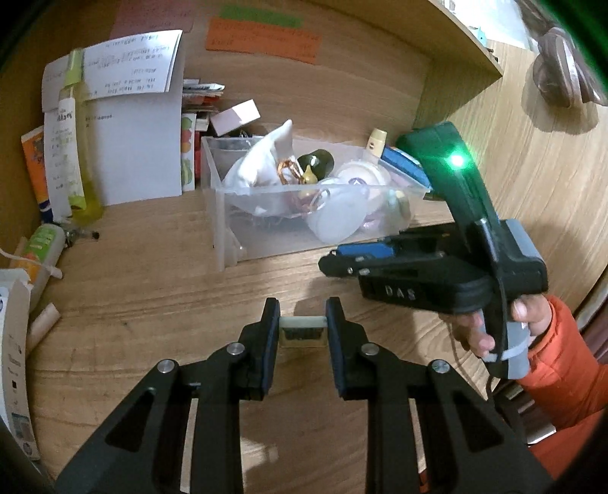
1. does the camera sit more than 5.8 cm from the point at 480,198
Reply YES or NO.
YES
2. Depth estimate for the point at 171,228, please.
Around 23 cm
3. need distance the point at 491,230 to the point at 171,228
Around 28 cm
4. farther from camera: the point at 363,195 than the point at 344,438? Reply YES or NO.
YES
5. From where this photo was taken, how far away is the point at 491,230?
Around 9 cm
